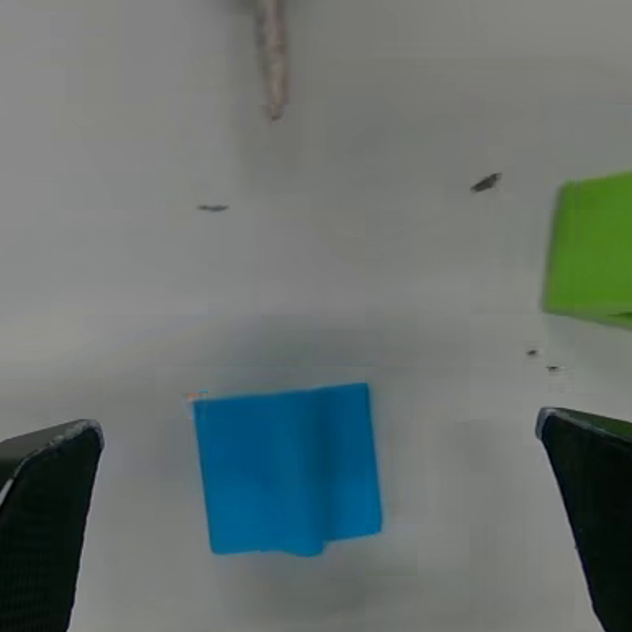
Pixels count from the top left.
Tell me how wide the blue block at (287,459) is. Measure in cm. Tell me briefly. The breadth of the blue block at (287,459) is about 3.2 centimeters.
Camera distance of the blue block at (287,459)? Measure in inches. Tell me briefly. Measured from the camera, the blue block at (287,459) is 4.5 inches away.
